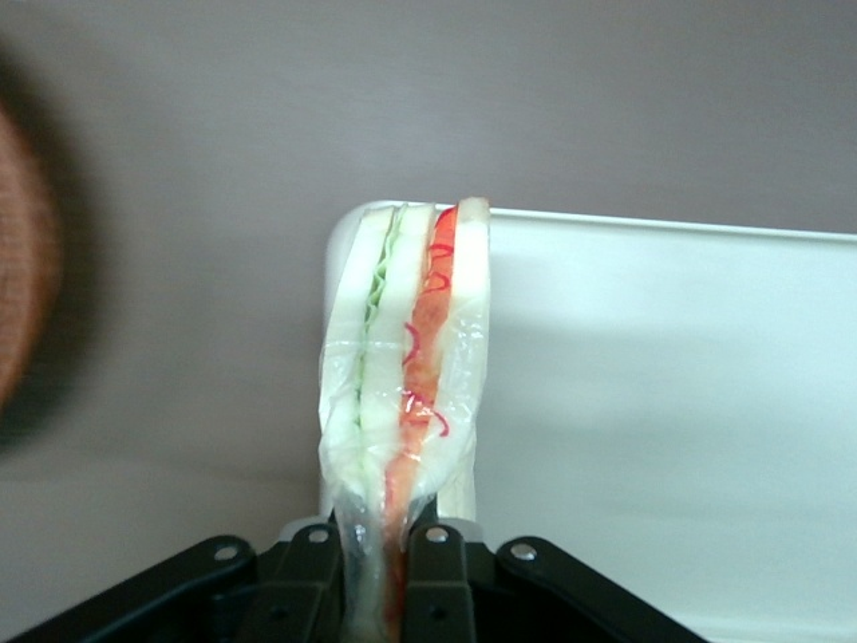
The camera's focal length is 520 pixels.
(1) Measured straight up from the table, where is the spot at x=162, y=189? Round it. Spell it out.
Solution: Zero centimetres.
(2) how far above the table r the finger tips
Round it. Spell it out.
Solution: Sixteen centimetres.
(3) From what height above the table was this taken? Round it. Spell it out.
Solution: Thirty-one centimetres.
